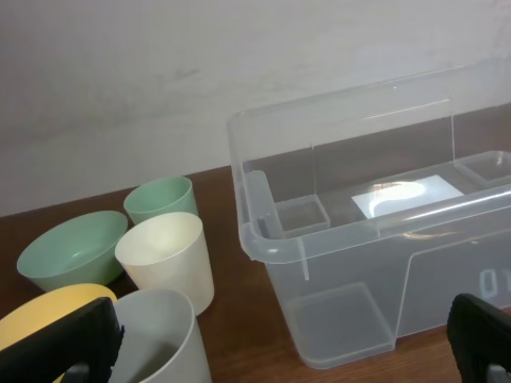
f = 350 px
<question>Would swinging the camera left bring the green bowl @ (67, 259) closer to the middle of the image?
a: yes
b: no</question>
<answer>a</answer>
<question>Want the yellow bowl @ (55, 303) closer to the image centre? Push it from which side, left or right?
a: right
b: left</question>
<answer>b</answer>
